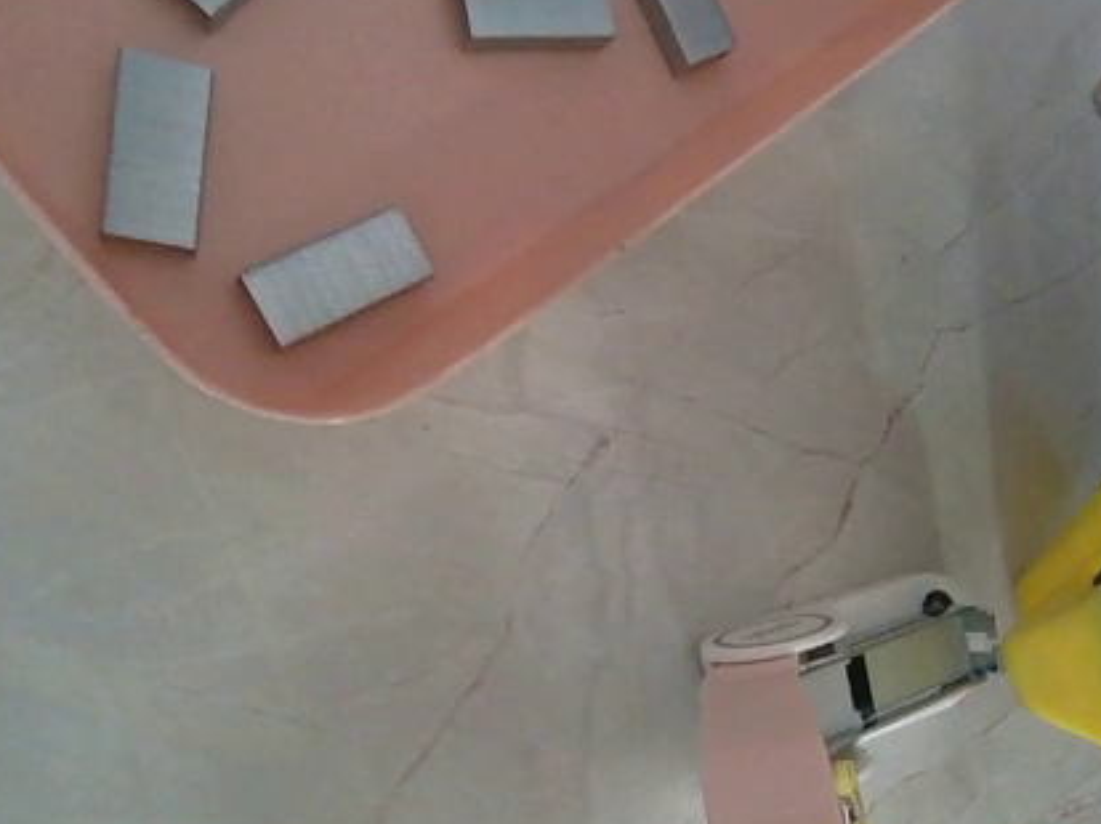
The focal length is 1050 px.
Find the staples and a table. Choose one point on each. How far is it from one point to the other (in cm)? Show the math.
Staples: at (336, 277), depth ≈ 15.8 cm
Table: at (238, 657), depth ≈ 15.6 cm
Difference in the image plane ≈ 5.9 cm
Depth difference = 15.8 - 15.6 = 0.2 cm
Distance = √(difference in the image plane² + depth difference²) = √(5.9² + 0.2²) = 5.9 cm
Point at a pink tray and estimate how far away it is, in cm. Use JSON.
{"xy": [796, 57], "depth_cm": 20.6}
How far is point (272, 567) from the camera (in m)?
0.16
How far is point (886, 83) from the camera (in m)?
0.22
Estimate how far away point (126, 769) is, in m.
0.15
